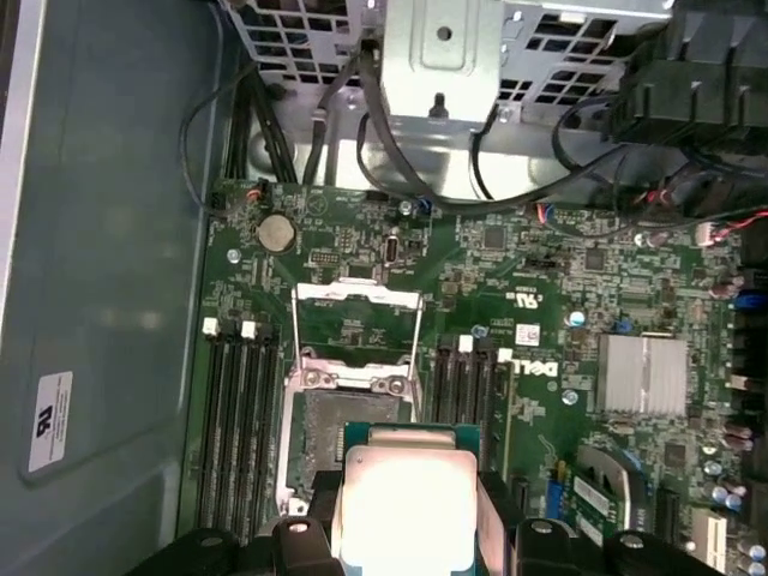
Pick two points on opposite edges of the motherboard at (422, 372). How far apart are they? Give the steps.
Physical size ≈ 30.1 cm
Endpoints: (195, 356), (730, 396)
Apparent size = √((730 - 195)² + (396 - 356)²) = 536 px
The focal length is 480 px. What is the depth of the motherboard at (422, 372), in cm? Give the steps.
Depth = focal length · physical size / apparent size = 480 · 30.1 / 536 = 27.0 cm
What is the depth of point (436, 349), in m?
0.266
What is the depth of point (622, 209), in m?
0.269
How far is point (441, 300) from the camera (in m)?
0.268
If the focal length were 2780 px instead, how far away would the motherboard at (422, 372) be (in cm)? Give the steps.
Depth = focal length · physical size / apparent size = 2780 · 30.1 / 536 = 156.1 cm
